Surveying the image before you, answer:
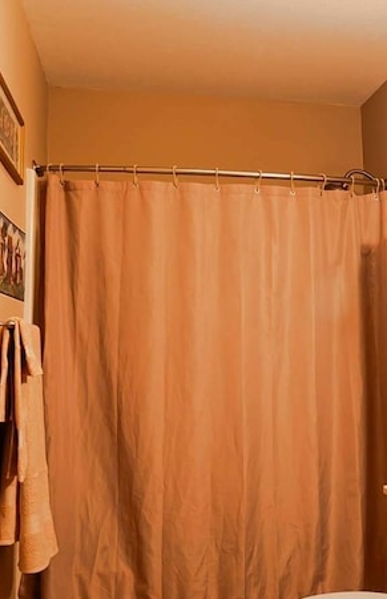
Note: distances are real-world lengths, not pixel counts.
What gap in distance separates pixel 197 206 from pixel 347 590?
1.63m

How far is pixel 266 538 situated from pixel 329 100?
208 centimetres

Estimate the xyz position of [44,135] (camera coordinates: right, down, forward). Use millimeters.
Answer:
(-630, -696, 3104)

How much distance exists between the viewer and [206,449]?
250 cm

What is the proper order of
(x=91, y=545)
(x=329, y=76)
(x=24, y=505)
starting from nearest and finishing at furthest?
(x=24, y=505) < (x=91, y=545) < (x=329, y=76)

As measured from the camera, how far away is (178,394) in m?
2.54

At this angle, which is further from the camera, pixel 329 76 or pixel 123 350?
pixel 329 76

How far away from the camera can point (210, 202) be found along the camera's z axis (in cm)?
268

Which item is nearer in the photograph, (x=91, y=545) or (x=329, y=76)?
(x=91, y=545)

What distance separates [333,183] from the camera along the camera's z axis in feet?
9.32

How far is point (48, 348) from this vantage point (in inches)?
99.8

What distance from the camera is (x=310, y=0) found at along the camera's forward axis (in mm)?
2437

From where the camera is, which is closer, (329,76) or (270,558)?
(270,558)

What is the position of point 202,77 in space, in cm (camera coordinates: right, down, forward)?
(6, -95, 306)

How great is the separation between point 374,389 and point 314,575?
785 millimetres

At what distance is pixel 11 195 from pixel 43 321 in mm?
497

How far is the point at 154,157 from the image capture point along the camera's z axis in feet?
10.5

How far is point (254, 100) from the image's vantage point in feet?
10.7

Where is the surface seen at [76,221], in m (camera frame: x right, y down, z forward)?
(-0.43, -0.28, 2.64)

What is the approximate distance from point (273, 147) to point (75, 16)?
1069 millimetres

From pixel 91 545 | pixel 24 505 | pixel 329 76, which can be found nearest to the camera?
pixel 24 505

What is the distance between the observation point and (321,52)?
279 centimetres

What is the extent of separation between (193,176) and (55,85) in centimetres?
72
